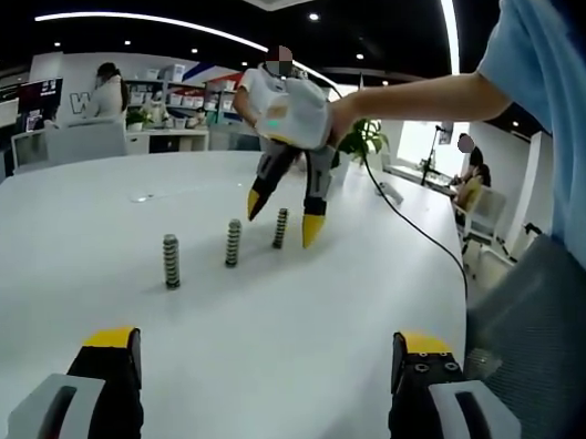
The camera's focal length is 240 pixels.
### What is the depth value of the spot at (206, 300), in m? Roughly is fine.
Approx. 0.21 meters.

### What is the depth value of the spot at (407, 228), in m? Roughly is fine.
Approx. 0.56 meters.

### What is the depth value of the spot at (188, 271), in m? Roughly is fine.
Approx. 0.25 meters.

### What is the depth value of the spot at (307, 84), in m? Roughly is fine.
Approx. 0.21 meters.

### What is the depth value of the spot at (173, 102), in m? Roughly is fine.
Approx. 4.50 meters.

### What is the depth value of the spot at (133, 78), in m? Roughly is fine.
Approx. 3.68 meters.

